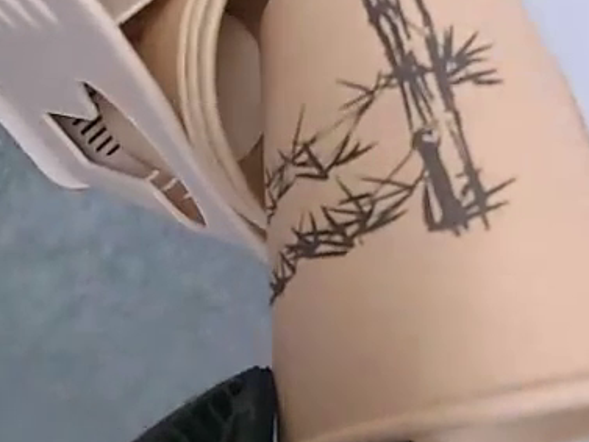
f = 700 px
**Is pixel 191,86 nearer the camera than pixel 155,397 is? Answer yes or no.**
yes

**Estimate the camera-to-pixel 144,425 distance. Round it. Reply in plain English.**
I'd say 34 cm.

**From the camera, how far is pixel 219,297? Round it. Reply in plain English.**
About 35 cm.

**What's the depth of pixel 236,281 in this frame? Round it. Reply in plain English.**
36 cm from the camera.

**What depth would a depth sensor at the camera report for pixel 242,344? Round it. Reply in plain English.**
Estimated at 37 cm.

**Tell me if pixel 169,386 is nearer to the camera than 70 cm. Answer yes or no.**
yes

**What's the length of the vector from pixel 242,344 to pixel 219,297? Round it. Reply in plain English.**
Looks like 3 cm.

